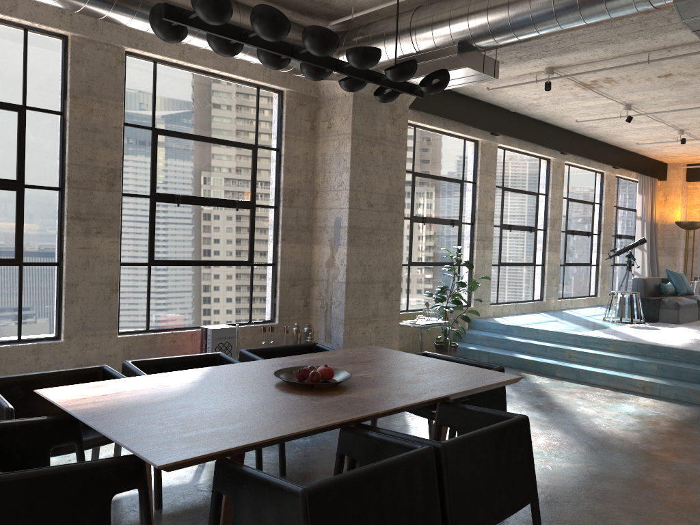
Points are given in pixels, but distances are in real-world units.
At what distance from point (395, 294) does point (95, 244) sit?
3350mm

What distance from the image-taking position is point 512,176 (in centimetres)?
994

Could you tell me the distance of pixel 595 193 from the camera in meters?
12.1

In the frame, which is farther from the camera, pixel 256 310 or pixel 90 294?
pixel 256 310

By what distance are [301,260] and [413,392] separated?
148 inches

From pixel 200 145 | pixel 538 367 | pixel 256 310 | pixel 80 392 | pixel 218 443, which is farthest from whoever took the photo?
pixel 538 367

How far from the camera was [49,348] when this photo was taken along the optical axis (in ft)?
16.4

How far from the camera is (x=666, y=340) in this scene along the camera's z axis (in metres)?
7.69

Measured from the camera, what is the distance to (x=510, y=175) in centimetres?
991

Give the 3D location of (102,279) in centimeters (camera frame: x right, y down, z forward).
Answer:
(-215, 15, 527)

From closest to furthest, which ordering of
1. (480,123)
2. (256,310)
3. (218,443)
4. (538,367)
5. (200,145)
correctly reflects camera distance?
(218,443), (200,145), (256,310), (538,367), (480,123)

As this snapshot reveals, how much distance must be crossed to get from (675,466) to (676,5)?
3.18 m

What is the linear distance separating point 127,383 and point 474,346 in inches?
237

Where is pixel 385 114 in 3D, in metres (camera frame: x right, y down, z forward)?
(0.40, -1.66, 6.81)

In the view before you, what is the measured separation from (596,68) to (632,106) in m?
2.20

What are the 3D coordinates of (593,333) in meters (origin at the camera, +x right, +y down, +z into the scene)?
(3.20, 0.94, 7.97)

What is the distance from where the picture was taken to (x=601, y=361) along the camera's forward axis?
7350 mm

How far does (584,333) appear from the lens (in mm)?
7939

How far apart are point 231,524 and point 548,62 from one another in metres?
6.10

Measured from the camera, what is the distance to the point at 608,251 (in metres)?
12.6

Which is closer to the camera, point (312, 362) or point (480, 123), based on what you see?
point (312, 362)

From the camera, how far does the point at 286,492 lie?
6.59ft

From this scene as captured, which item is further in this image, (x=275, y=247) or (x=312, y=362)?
(x=275, y=247)
